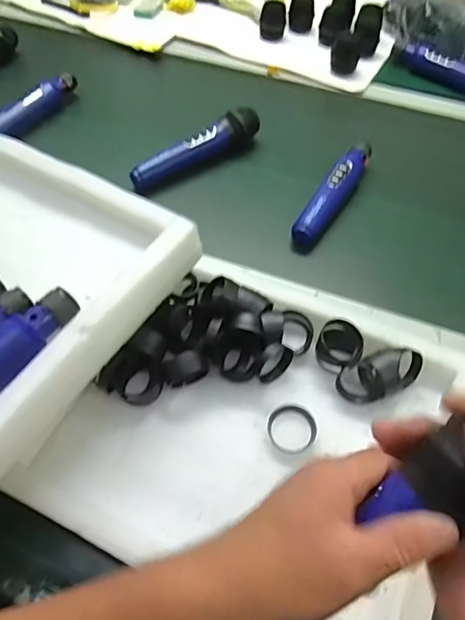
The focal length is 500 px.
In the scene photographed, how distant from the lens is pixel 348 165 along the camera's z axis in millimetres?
641

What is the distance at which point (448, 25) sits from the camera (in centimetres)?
76.6

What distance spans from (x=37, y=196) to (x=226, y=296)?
0.741 ft

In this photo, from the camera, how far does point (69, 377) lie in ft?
1.242

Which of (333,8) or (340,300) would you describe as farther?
(333,8)

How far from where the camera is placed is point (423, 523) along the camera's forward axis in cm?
24.8

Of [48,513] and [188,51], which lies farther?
[188,51]

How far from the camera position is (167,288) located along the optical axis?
439 millimetres

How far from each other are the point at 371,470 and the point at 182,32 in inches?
32.73

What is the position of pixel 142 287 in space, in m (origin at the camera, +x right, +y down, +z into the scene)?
(-0.074, -0.019, 0.409)

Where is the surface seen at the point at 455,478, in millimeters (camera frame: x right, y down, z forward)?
(114, 86, 254)

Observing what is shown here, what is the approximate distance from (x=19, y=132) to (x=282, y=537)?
67.9 cm

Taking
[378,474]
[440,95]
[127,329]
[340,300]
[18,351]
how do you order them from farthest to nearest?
[440,95] > [340,300] > [127,329] > [18,351] > [378,474]

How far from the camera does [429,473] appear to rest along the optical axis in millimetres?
258

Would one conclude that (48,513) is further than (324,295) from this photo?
No

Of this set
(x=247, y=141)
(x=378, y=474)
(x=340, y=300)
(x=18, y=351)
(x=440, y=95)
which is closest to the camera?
(x=378, y=474)

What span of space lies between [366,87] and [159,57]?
344 millimetres

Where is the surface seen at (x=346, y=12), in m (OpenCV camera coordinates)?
(0.192, -0.500, 0.835)

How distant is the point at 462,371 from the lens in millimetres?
470

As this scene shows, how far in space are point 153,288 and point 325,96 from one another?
0.530 metres

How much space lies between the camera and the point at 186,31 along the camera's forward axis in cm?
86.1

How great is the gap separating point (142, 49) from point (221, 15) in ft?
0.537

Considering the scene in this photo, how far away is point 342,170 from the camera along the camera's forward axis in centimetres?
64.3
